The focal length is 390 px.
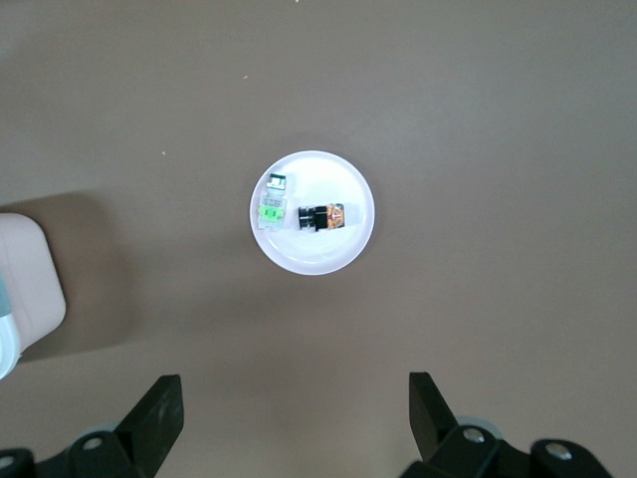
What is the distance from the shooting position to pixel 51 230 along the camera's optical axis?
60.9cm

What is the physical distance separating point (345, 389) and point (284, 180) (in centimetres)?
35.2

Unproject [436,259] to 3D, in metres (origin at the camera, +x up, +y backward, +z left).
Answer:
(-0.029, -0.592, -0.178)

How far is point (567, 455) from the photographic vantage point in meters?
0.092

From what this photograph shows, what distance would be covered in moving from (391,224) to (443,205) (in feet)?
0.269

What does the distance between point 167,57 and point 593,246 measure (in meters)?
0.697

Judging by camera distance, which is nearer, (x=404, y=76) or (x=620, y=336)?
(x=404, y=76)

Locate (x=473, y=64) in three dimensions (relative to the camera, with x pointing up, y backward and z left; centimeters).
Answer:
(25.2, -54.6, -21.8)

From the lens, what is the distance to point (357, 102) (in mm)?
561

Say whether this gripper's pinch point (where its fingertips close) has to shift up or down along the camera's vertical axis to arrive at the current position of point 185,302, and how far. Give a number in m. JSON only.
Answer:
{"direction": "down", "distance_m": 0.040}

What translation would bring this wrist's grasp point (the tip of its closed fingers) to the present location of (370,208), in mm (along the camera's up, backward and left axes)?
(107, -408, -85)

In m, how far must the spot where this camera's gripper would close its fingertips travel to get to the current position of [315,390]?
0.506

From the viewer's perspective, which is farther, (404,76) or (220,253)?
(220,253)

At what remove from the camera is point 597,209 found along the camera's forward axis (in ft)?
1.869

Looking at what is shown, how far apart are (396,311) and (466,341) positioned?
0.122 meters

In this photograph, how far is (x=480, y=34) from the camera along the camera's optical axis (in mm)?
539

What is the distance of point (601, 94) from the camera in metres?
0.545

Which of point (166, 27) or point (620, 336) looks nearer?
point (166, 27)

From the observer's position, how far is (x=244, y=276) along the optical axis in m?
0.609

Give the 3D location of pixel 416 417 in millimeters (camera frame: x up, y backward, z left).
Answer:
(-64, -139, -35)

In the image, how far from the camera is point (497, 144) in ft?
1.842

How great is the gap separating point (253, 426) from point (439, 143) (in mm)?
547

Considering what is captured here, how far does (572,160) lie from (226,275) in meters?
0.549

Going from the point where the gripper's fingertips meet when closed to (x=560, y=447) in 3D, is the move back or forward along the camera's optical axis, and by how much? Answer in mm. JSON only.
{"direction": "back", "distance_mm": 69}

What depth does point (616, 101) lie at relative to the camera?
54.5 cm
